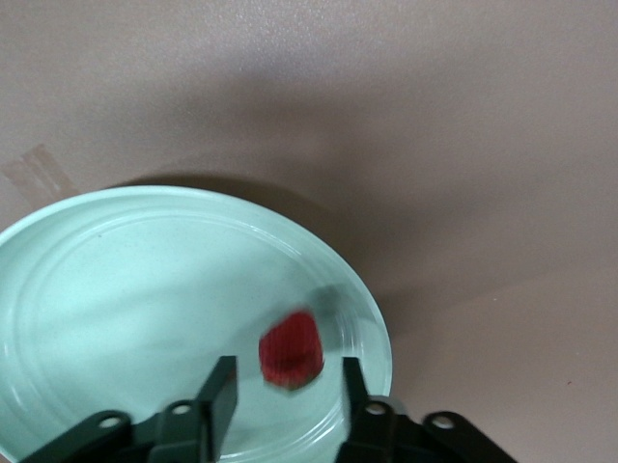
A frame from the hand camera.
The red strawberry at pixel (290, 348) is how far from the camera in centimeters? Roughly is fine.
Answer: 17
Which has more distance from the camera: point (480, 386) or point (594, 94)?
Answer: point (480, 386)
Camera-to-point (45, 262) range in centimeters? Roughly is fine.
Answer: 16
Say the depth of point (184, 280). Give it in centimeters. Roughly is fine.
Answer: 18
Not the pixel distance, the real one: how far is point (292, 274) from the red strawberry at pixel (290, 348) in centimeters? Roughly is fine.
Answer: 3
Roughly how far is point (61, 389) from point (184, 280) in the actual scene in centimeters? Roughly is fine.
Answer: 9
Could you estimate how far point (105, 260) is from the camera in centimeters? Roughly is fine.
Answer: 17
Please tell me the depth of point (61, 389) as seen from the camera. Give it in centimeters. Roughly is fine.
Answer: 19
